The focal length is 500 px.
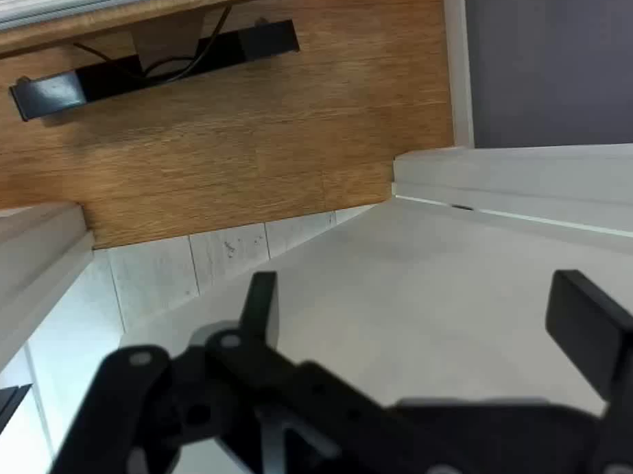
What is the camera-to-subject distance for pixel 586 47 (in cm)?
97.3

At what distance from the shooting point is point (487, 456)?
0.084 m

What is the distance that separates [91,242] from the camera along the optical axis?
4.043 feet

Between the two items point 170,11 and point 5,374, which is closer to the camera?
point 170,11

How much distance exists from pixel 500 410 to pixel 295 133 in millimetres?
1332

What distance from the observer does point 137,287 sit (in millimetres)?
1326

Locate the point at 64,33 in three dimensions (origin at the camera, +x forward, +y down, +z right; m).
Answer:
(0.542, -0.218, -0.270)

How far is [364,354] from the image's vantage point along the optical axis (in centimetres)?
56.0

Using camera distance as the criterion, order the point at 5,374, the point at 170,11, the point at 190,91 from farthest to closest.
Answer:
the point at 190,91
the point at 5,374
the point at 170,11

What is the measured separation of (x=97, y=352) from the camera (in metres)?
1.321

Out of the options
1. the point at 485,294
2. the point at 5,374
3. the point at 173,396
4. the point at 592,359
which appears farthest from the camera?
the point at 5,374

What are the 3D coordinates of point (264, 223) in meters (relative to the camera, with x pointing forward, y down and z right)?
(1.395, -0.037, -0.144)

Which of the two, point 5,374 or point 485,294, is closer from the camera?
point 485,294

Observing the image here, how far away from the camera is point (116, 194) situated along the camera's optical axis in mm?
1293

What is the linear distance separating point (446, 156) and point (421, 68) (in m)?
0.385

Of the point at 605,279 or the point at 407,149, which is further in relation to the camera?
the point at 407,149

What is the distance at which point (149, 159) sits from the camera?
4.269ft

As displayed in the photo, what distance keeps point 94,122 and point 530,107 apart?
1047mm

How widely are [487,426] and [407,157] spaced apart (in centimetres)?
135.4

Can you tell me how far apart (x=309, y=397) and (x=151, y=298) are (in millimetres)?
1329

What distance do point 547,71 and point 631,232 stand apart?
53.0 centimetres

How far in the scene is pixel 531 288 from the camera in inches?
25.08

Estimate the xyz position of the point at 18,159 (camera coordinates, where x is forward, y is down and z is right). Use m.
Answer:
(1.227, -0.187, -0.723)
